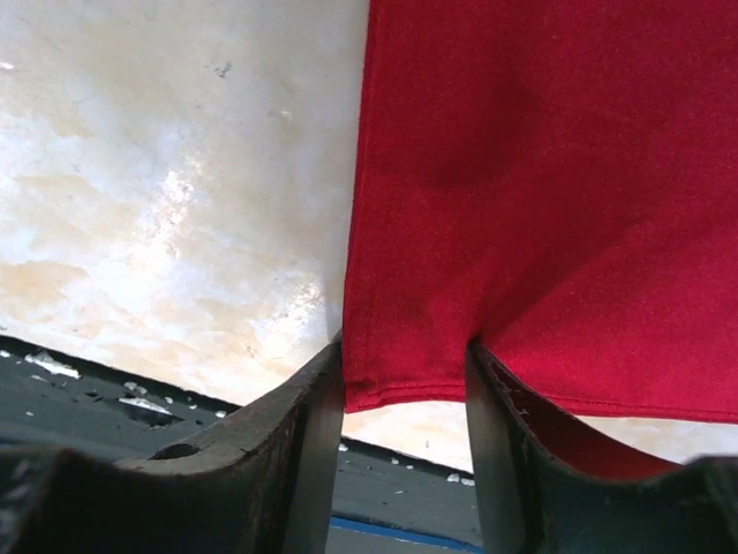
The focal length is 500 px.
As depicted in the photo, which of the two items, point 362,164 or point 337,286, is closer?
point 362,164

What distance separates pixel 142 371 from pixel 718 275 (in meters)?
0.168

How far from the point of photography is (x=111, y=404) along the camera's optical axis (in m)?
0.174

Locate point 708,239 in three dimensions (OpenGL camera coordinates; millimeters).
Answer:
(81, 9, -111)

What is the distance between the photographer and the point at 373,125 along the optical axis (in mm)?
97

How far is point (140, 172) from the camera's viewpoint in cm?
10.9

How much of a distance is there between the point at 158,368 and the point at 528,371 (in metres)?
0.114

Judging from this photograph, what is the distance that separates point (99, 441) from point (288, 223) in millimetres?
131

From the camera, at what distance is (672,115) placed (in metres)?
0.092

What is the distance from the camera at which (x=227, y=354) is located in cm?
15.4

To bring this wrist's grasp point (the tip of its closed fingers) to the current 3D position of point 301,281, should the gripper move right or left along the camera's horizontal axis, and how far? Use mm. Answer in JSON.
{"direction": "left", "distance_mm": 28}

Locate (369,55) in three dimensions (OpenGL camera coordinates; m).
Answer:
(0.000, 0.039, -0.088)

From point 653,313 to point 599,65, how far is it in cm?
7.4

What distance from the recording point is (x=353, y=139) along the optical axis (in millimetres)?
100

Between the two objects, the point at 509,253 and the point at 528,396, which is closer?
the point at 528,396

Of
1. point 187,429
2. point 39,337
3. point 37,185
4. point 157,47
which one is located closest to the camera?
point 157,47

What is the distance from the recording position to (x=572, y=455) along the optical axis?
66mm

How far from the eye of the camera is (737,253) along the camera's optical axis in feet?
0.372

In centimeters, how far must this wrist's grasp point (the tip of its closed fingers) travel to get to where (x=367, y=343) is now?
1.4

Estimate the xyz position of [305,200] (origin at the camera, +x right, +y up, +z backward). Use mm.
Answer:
(-14, 17, -111)

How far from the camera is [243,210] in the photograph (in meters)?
0.114

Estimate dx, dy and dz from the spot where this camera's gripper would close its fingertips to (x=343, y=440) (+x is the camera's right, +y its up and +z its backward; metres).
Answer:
(-0.020, -0.040, -0.042)

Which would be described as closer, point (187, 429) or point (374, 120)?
point (374, 120)

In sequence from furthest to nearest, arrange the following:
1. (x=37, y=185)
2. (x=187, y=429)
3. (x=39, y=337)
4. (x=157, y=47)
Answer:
1. (x=187, y=429)
2. (x=39, y=337)
3. (x=37, y=185)
4. (x=157, y=47)

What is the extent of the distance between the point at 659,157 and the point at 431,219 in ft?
0.162

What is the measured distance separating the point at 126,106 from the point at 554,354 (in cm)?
12.3

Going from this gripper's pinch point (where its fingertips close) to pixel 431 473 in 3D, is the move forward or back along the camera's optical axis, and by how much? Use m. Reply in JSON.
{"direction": "forward", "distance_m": 0.059}
